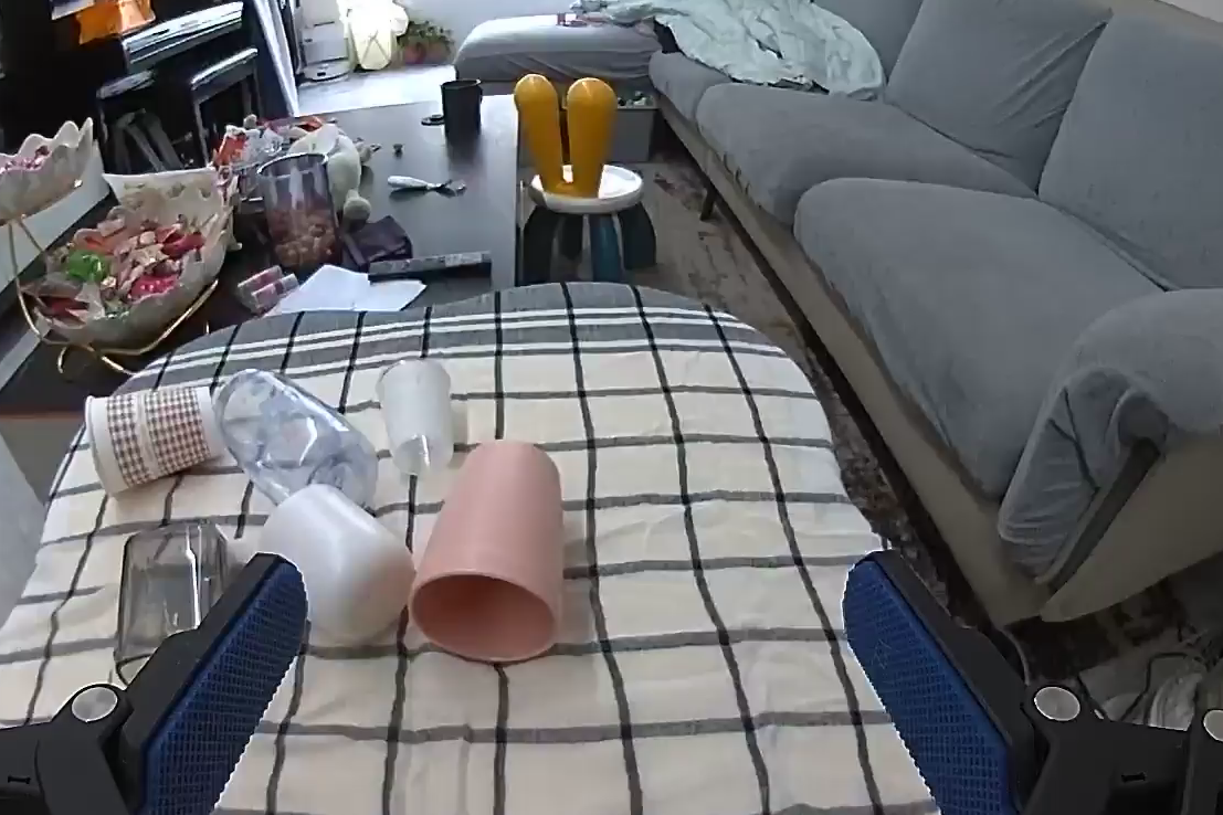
### If this photo were printed and then turned round through a half circle, which side would the white cup located at (x=358, y=573) be on, right or left?
right

### If a hook dragged the white cup located at (x=358, y=573) horizontally until it reached the nearer side edge of the picture, would it move left or right?
left

